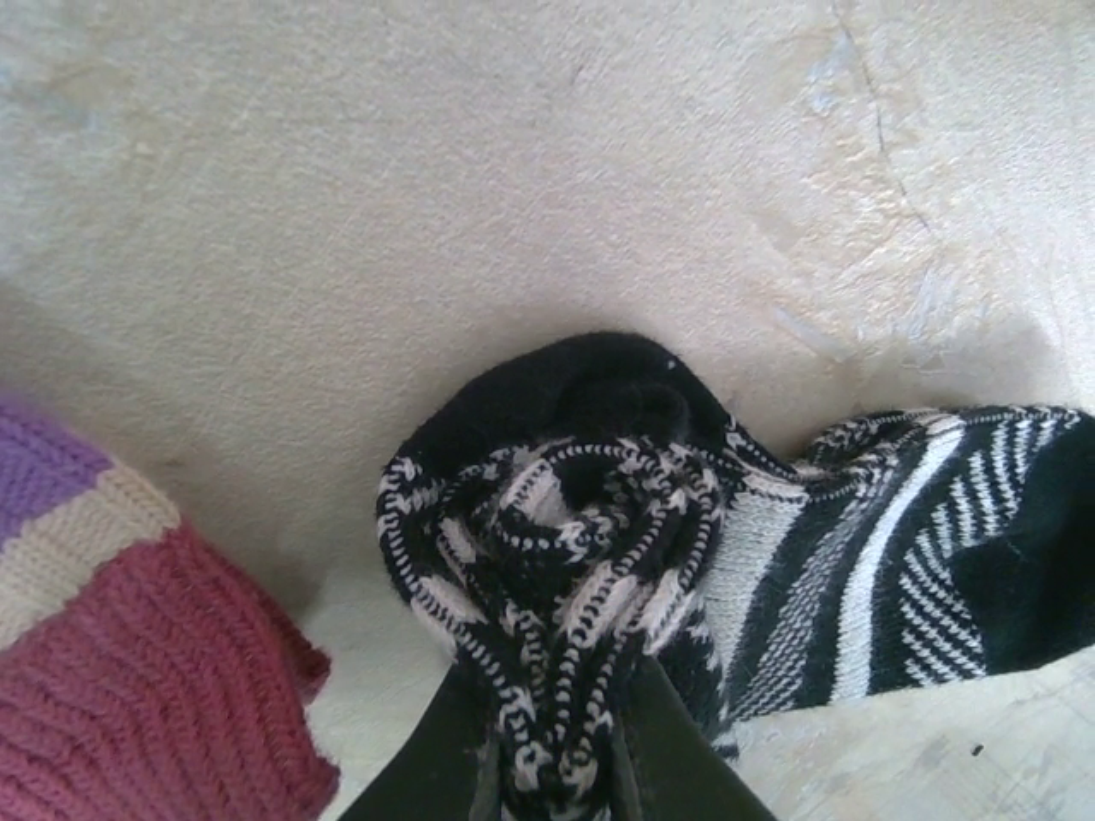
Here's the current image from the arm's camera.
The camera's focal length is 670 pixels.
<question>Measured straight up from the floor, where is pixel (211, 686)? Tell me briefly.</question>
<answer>Measured up from the floor, pixel (211, 686) is at 1.7 cm.</answer>
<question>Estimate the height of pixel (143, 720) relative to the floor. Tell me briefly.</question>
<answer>Relative to the floor, the height of pixel (143, 720) is 1.5 cm.</answer>
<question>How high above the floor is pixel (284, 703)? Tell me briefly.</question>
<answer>Pixel (284, 703) is 2.1 cm above the floor.</answer>
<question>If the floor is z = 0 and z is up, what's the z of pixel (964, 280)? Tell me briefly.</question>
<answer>Measured up from the floor, pixel (964, 280) is at 0.0 cm.</answer>
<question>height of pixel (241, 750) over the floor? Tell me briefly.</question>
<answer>Pixel (241, 750) is 2.2 cm above the floor.</answer>
